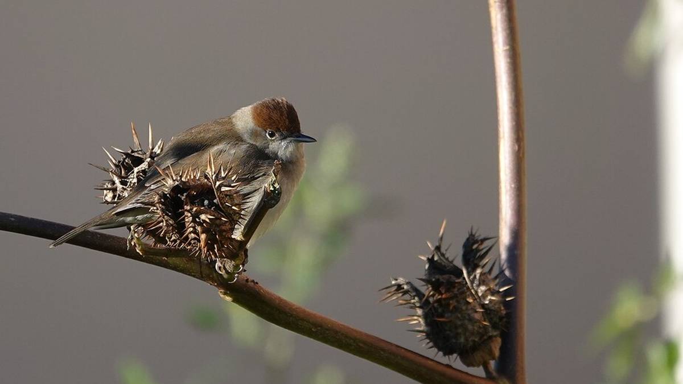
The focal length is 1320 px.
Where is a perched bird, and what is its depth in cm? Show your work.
Position in the image: (224, 148)
Edges: (50, 246), (300, 127)
Size in the image = sqrt((300 - 50)^2 + (246 - 127)^2) = 277 px
Actual size ≈ 11.6 cm
Depth = focal length * actual size / size in the image = 1320 * 11.6 / 277 = 55.3 cm
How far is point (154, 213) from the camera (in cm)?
32.3
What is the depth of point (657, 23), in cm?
48.6
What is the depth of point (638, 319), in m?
0.503
